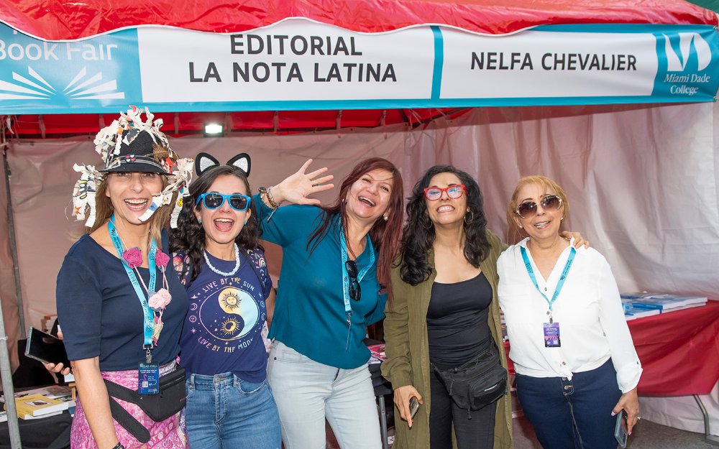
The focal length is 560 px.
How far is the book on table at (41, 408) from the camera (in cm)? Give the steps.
Opposite edges: (16, 409), (68, 402)
Real size: about 29.5 cm
Size in pixels = sqrt((68 - 16)^2 + (409 - 402)^2) = 52 px
Distance from the camera = focal length * real size / size in pixels = 560 * 29.5 / 52 = 317.7 cm
